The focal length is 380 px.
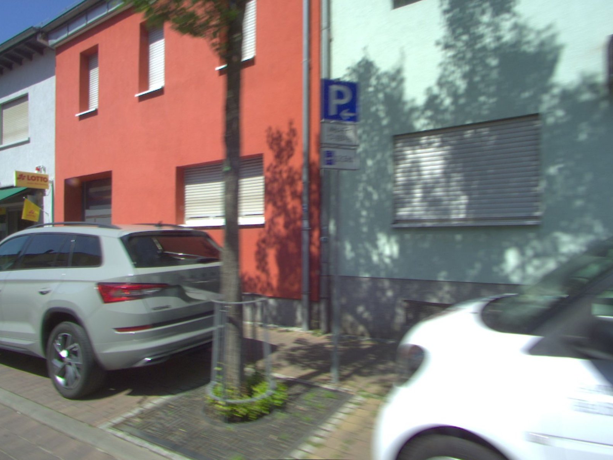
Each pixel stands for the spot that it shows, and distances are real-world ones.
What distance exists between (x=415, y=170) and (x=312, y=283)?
2.28 metres

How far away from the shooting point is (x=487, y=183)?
4.89 m

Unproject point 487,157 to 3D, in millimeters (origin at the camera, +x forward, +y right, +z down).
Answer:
(4893, 2347, -898)

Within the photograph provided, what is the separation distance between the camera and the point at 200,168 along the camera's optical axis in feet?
25.7

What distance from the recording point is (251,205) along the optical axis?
267 inches

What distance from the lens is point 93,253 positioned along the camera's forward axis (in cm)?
348

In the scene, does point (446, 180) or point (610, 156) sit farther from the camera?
point (446, 180)

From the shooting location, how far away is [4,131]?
12638 millimetres

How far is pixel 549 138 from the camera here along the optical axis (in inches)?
178

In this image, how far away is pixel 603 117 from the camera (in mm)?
4252

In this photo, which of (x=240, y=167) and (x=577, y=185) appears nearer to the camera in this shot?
(x=240, y=167)

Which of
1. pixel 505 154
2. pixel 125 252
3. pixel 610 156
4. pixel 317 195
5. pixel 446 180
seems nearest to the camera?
pixel 125 252

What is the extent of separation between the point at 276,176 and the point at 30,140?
963 cm

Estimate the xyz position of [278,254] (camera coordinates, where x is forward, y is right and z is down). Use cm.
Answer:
(642, -48, 41)

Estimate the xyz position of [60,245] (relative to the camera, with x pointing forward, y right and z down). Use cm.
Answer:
(380, -249, 15)

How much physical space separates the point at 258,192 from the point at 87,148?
5.66 metres

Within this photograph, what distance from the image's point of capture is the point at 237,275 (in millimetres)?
3098

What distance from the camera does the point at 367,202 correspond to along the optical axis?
5.71 meters

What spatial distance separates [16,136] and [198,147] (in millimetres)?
8804

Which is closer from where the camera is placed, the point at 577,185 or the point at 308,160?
the point at 577,185

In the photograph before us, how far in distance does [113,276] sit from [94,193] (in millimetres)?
8256

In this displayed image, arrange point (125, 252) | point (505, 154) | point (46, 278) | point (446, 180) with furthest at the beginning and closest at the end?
point (446, 180)
point (505, 154)
point (46, 278)
point (125, 252)

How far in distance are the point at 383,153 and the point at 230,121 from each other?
308 centimetres
